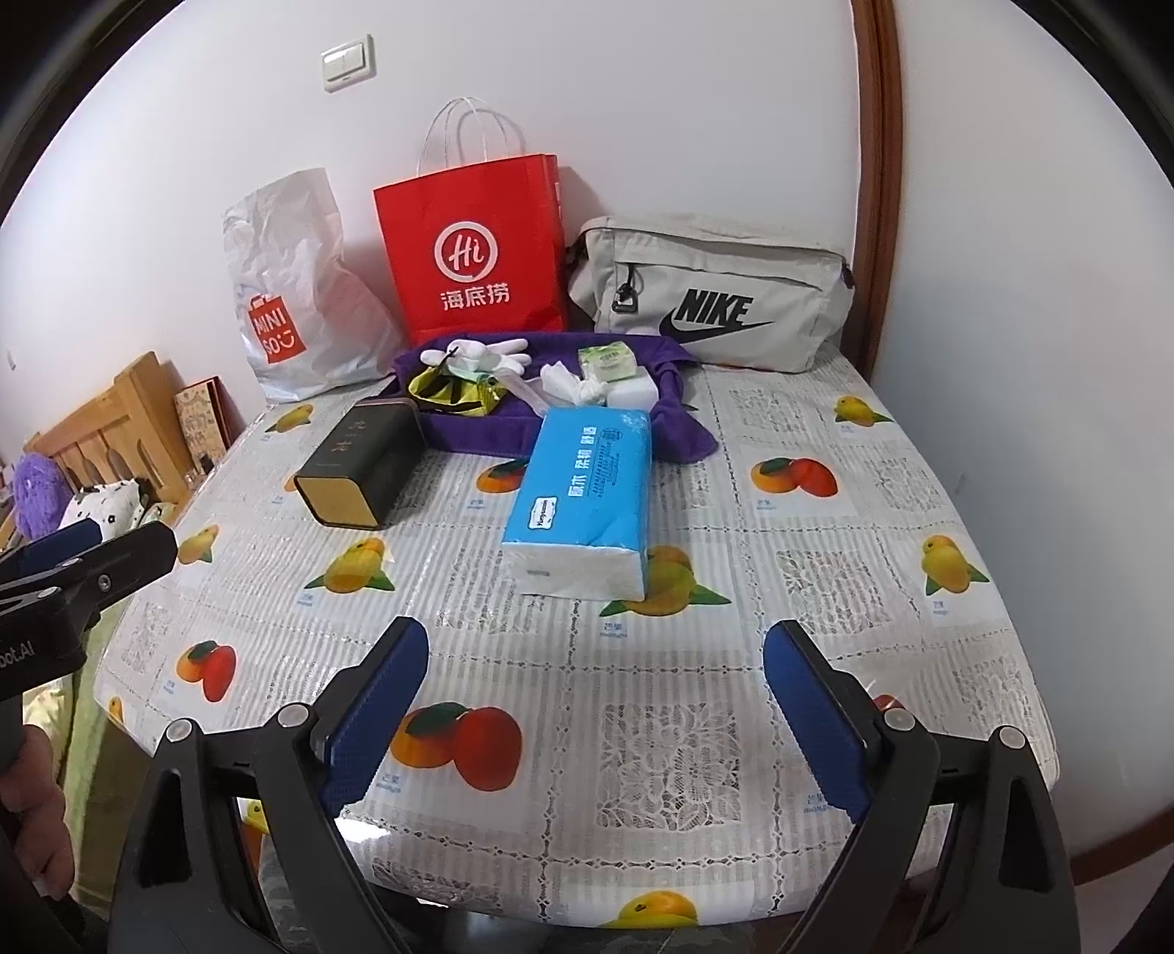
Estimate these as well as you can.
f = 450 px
Tell me: right or left, which way does the dark tin box at (359, 462) have to move to be centred across the width of the photo?
right
Tell me whether the dark tin box at (359, 462) is left or right of the small green tissue packet in the image.
left
is the small green tissue packet closer to the camera than the blue tissue pack or farther? one word please
farther
The purple cloth at (682, 433): which way does the dark tin box at (359, 462) have to move to get there, right or left?
right
In image coordinates, is the purple cloth at (682, 433) located right or left of the white glove?
right
Getting the blue tissue pack to the dark tin box at (359, 462) means moving it which way on screen, right or left?
left
